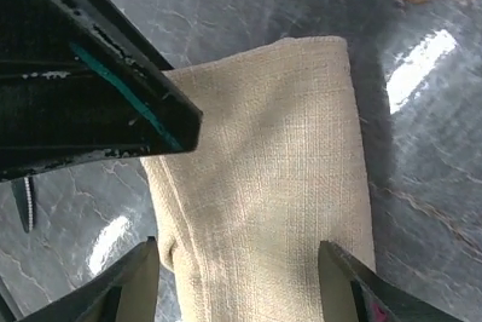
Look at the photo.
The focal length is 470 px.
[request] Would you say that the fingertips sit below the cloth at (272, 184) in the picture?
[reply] Yes
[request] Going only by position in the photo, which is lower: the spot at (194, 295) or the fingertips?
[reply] The spot at (194, 295)
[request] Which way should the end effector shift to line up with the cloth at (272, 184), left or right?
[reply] Right
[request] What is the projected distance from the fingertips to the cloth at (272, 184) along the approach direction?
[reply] 2.4 cm
